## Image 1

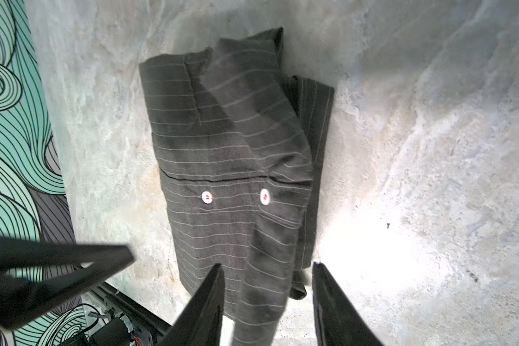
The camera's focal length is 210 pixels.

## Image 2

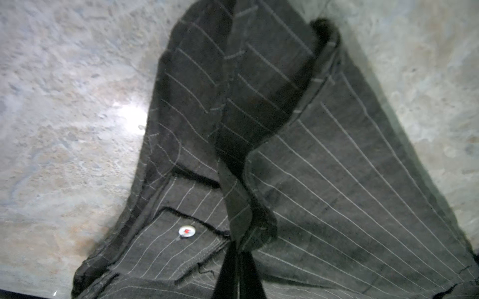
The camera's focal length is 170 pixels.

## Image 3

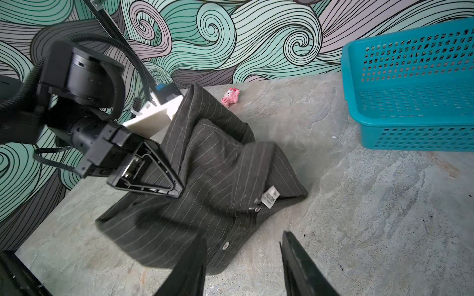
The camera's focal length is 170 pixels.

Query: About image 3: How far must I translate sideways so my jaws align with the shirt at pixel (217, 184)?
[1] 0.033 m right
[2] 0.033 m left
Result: [2]
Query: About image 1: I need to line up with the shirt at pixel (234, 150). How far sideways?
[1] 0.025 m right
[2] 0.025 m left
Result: [2]
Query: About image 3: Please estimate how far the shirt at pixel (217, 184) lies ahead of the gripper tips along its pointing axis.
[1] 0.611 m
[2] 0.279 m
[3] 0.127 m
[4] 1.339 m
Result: [3]
